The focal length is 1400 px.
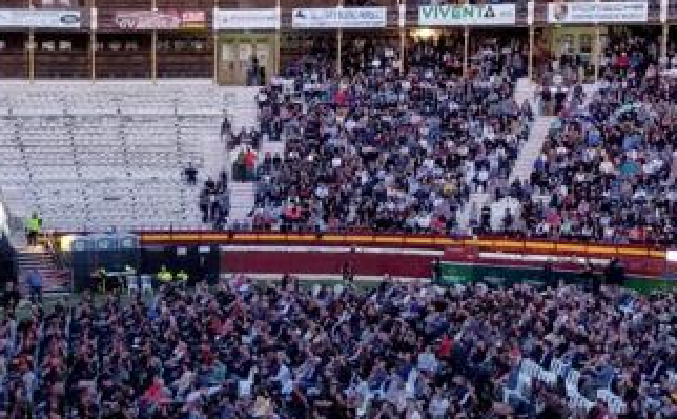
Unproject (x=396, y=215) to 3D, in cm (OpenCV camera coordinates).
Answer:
(167, 18, 4096)

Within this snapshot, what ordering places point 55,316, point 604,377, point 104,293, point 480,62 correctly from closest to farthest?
1. point 604,377
2. point 55,316
3. point 104,293
4. point 480,62

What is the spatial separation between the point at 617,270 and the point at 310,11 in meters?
21.0

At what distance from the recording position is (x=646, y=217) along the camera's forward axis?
1550 inches

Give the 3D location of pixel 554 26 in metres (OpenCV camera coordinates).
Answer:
(8.01, -6.83, 53.06)

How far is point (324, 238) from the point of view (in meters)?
39.2

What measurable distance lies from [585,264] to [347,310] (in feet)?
36.2

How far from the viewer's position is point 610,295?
30.5m

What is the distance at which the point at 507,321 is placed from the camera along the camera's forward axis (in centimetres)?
2549

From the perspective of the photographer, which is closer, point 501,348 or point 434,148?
point 501,348

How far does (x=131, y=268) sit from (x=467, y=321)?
12607 mm

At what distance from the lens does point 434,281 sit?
1414 inches

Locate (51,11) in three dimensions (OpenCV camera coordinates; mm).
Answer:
(-10522, -7266, 50745)

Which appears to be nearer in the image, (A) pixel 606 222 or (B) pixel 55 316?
(B) pixel 55 316

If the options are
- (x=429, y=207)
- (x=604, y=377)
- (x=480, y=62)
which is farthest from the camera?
(x=480, y=62)

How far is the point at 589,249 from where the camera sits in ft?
124

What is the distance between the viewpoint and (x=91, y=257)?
34.9 m

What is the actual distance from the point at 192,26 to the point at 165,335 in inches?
1172

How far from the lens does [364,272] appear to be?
128 ft

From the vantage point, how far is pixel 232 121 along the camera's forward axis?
4882 cm

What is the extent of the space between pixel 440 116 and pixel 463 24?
514 centimetres

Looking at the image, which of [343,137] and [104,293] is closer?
[104,293]

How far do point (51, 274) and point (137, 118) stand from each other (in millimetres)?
13523
